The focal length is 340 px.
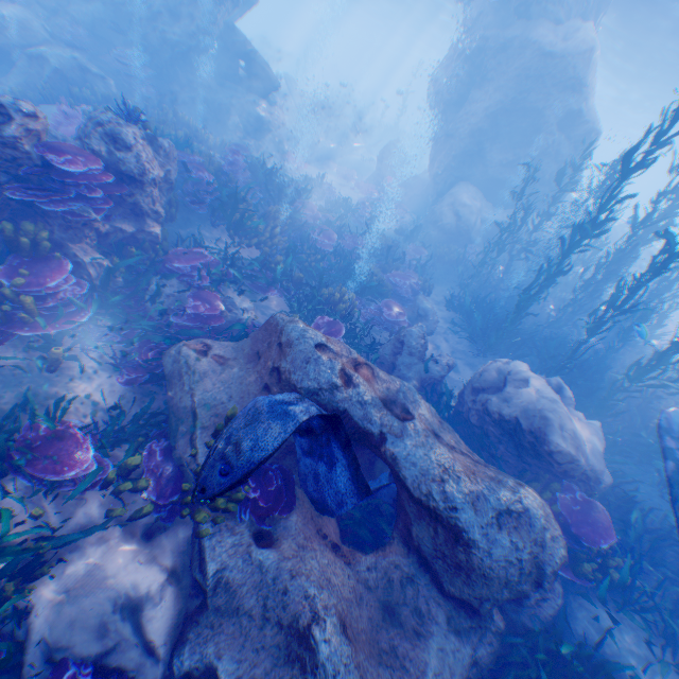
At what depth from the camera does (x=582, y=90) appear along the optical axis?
14.6 m

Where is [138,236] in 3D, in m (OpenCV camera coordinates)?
(-4.42, -2.28, 7.47)

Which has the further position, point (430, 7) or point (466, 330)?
point (430, 7)

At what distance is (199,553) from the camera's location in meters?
4.50

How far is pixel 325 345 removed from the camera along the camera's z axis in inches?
216

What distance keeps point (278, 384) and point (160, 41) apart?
17554 millimetres

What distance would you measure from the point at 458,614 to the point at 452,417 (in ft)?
15.0

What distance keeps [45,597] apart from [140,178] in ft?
22.5

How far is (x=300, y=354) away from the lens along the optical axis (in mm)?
5332

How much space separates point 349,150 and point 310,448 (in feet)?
103

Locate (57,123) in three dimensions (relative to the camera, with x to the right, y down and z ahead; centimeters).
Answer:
(-898, -689, 1083)

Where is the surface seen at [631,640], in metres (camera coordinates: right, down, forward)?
(4.86, 5.00, 5.64)

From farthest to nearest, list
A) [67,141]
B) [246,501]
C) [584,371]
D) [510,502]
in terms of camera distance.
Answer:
[584,371]
[67,141]
[246,501]
[510,502]

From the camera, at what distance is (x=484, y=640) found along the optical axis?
4691 mm

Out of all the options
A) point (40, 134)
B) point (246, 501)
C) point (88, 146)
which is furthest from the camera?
point (88, 146)

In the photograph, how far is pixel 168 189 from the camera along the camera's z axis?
7996 millimetres

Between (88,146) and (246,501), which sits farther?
(88,146)

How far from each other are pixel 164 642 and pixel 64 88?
17.1 metres

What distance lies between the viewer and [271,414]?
375 centimetres

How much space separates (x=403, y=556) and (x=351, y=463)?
170 cm

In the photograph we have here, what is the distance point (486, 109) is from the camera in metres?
16.5

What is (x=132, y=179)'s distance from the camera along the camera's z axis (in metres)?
6.84

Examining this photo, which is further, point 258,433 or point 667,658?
point 667,658
